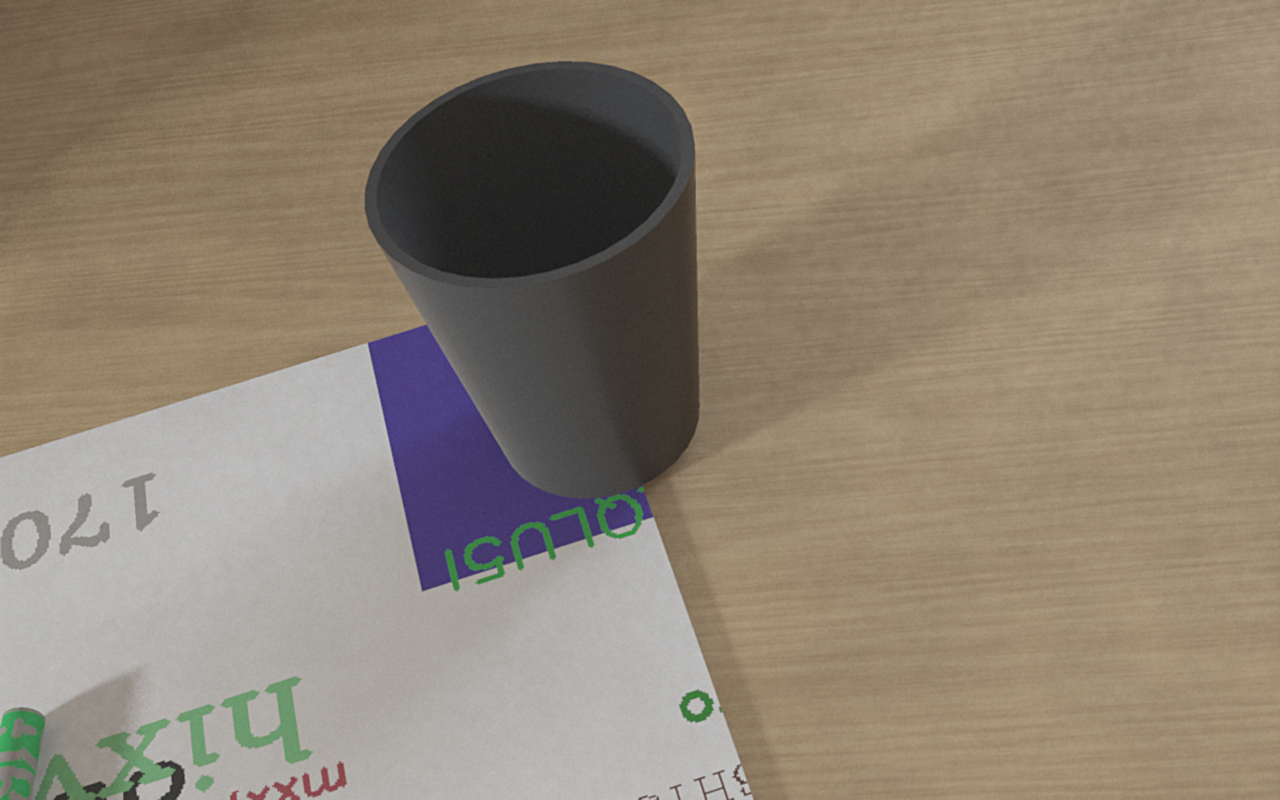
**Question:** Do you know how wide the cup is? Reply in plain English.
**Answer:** Looks like 72 mm.

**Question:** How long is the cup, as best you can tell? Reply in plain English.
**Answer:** I'd put the cup at 110 mm.

